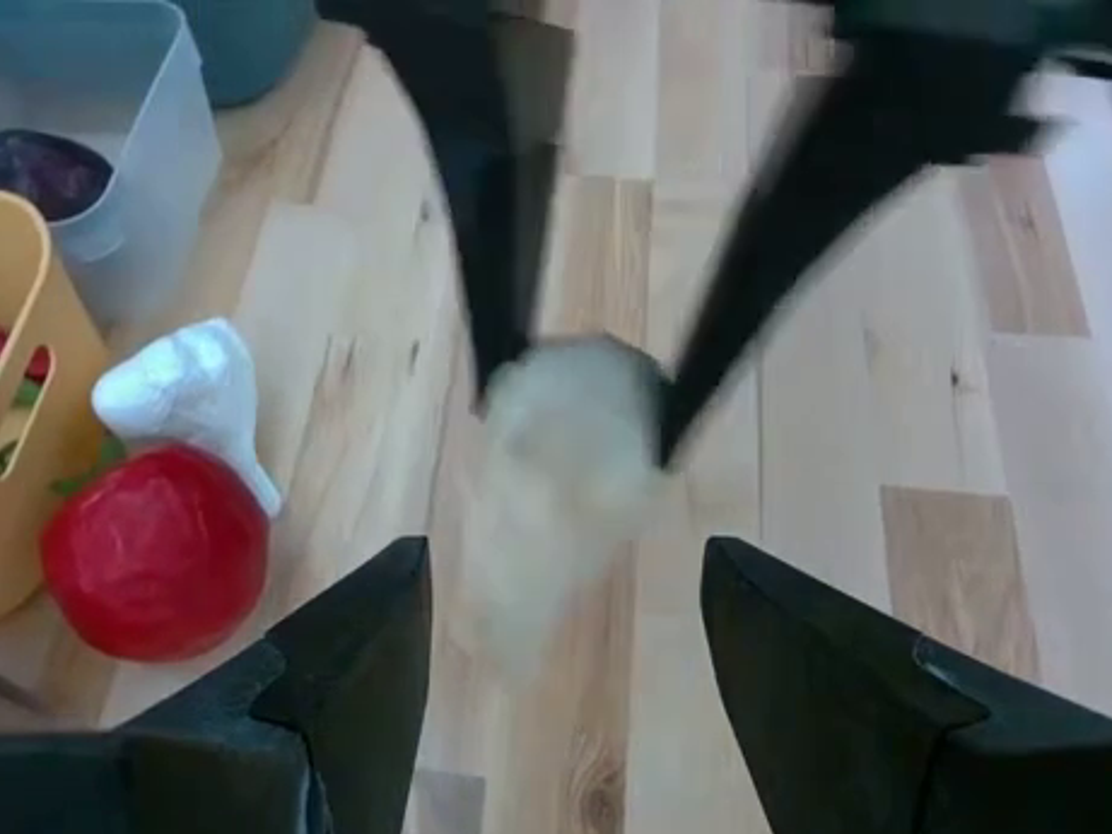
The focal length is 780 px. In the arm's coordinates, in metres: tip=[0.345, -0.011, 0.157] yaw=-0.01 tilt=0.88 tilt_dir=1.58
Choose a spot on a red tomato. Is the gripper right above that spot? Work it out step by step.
Red tomato: pixel (157, 533)
Where the gripper would land: (541, 757)
Error right in the picture ≈ -0.112 m
Error up in the picture ≈ 0.053 m
Picture right, in the arm's axes = (cos(yaw), sin(yaw)) = (cos(-0.01), sin(-0.01)) = (1.000, -0.010)
Picture up, in the arm's axes = (-sin(yaw), cos(yaw)) = (0.010, 1.000)
Move = error right × picture right + error up × picture up = -0.112 × (1.000, -0.010) + 0.053 × (0.010, 1.000) = (-0.111, 0.054) m
Target = tip + move = (0.345, -0.011) + (-0.111, 0.054) = (0.234, 0.043) m
Distance to move = √((-0.111)² + 0.054²) = 0.123 m
Lined up (within 0.02 m)? 0.123 ≥ 0.02, so no
